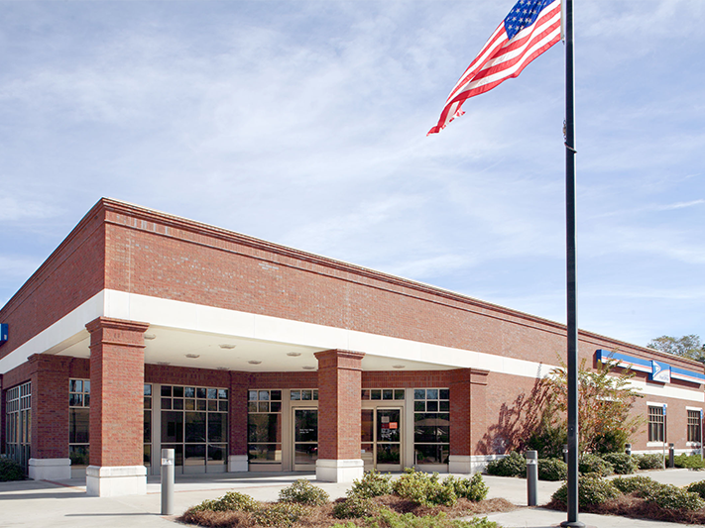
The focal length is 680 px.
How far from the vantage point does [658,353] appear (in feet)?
137

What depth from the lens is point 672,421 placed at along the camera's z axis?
42.0 metres

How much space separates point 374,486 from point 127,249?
7992mm

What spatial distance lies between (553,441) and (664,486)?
1400 centimetres

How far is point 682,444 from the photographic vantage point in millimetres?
43044

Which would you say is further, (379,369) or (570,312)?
(379,369)

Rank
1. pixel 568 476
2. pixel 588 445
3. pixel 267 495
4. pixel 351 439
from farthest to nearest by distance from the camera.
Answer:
pixel 588 445 > pixel 351 439 > pixel 267 495 > pixel 568 476

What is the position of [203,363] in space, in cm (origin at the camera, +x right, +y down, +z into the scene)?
(-526, 351, 2388)

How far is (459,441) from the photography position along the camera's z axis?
25217 mm

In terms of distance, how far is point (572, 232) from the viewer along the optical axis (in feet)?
39.4

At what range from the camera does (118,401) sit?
15.6m

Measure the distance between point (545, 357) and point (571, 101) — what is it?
20.3 m

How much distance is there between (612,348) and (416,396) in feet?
50.5

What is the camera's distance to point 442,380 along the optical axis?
25833mm

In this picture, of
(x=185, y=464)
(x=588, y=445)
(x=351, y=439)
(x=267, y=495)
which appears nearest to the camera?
(x=267, y=495)

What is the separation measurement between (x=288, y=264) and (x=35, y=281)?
973 cm

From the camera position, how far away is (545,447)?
28308mm

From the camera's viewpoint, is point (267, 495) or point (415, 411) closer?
point (267, 495)

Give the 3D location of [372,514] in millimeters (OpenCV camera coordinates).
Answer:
(368, 4670, 12618)

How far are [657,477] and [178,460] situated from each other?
17912 mm

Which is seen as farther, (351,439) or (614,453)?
(614,453)

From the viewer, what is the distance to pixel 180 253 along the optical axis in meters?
17.1

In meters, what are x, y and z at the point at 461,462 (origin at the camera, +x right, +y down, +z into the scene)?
(4.00, 7.28, 24.95)
